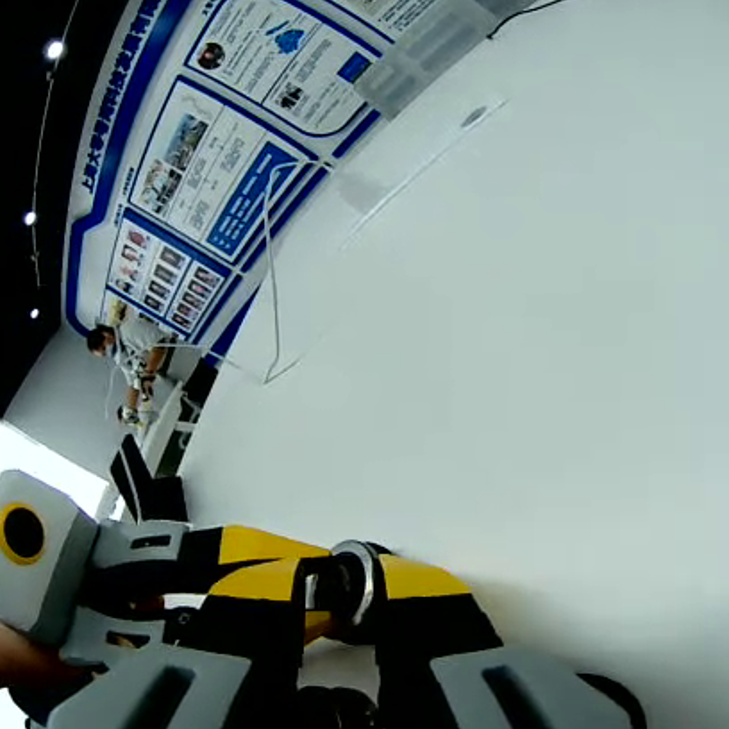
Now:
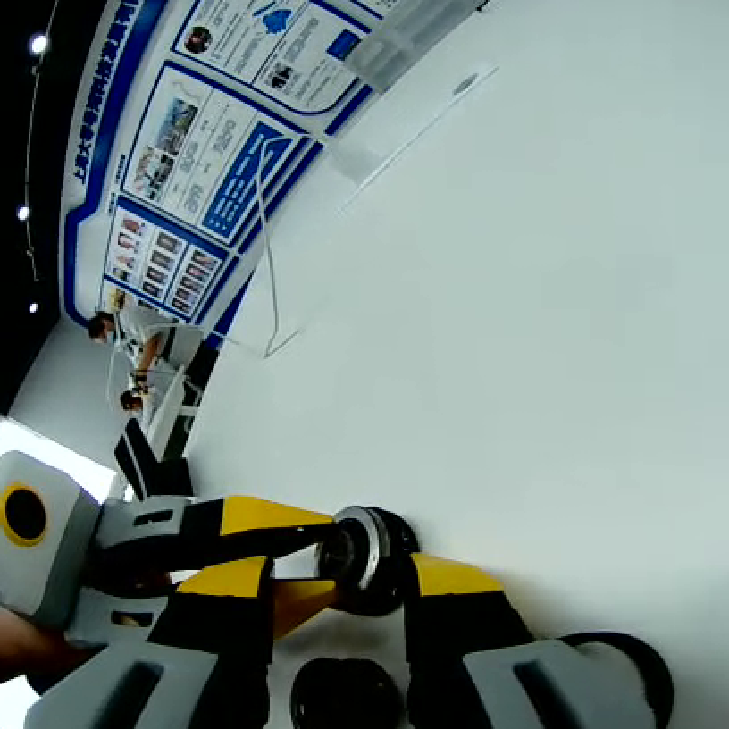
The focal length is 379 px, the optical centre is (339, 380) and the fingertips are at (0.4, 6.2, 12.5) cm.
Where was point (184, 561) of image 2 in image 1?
[182, 585]
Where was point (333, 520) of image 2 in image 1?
[330, 554]
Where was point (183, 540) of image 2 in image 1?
[180, 566]
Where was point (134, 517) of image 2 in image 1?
[132, 540]
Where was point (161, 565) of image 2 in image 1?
[158, 588]
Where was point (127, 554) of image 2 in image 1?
[124, 576]
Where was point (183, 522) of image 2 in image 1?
[181, 548]
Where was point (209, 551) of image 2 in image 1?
[207, 578]
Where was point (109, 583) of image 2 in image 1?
[105, 603]
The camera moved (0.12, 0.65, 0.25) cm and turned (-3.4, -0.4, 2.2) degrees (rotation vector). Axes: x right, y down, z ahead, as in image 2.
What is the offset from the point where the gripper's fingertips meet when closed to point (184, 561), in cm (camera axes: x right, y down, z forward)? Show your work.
Same point in image 1: (182, 585)
Lens distortion: too large to triangulate
Depth by eye: about 15.0 cm
Right of the camera: about -7.1 cm
Down from the camera: about 8.3 cm
Offset = (right, down, depth) - fingertips = (-7.1, 8.3, 15.0) - (0.4, 6.2, 12.5) = (-7.5, 2.1, 2.5) cm
Would the fingertips close on that exact spot? no
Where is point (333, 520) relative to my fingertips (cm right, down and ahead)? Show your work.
Same point in image 1: (330, 554)
Lens distortion: small
With the camera's turn undone = (330, 554) rotated by (3.4, 0.4, -2.2) degrees = (339, 528)
Disparity in y = 528 - 520 = 8 px, too small to triangulate
Depth by eye: about 14.1 cm
Right of the camera: about -0.2 cm
Down from the camera: about 5.5 cm
Offset = (right, down, depth) - fingertips = (-0.2, 5.5, 14.1) - (0.4, 6.2, 12.5) = (-0.6, -0.7, 1.6) cm
Would the fingertips close on that exact spot? no
